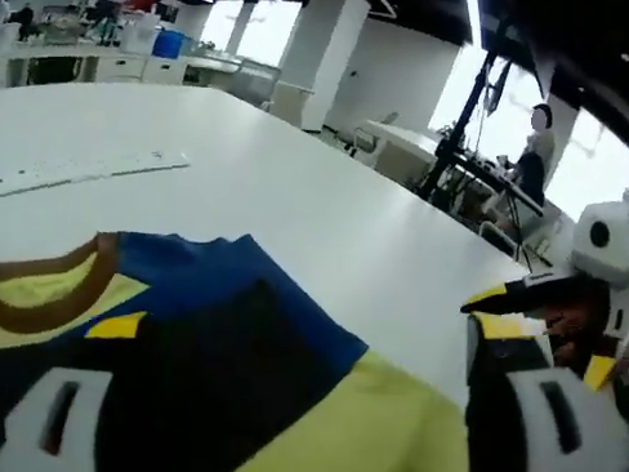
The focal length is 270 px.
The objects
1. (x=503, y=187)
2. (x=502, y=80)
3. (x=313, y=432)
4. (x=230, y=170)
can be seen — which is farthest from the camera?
(x=502, y=80)

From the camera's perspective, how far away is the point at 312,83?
3.728 m

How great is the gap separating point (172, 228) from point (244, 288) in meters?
0.094

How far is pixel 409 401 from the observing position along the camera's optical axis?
16.5 cm

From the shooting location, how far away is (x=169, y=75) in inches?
67.96

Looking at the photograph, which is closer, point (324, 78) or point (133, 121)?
point (133, 121)

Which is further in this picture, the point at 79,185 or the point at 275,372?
the point at 79,185

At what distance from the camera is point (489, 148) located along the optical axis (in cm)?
355.1

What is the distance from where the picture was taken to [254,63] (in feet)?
7.253

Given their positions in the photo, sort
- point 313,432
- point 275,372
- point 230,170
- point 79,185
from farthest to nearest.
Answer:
point 230,170, point 79,185, point 275,372, point 313,432

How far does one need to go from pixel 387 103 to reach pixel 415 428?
4993mm

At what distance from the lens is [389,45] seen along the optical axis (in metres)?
3.937

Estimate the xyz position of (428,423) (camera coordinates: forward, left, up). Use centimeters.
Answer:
(15.1, -8.3, -14.0)

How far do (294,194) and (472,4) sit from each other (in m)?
3.504

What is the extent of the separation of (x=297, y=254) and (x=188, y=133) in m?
0.326

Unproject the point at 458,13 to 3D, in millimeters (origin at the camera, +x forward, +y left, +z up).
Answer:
(2683, -2291, 3324)

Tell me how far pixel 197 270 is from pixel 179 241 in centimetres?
3.4

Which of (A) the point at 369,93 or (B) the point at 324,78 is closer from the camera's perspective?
(B) the point at 324,78

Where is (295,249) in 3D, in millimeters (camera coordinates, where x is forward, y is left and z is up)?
(279, 19, -14)

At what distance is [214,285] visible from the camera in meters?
0.194

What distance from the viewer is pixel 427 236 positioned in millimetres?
434

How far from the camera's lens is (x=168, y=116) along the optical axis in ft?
1.522

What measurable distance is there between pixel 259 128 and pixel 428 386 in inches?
24.14
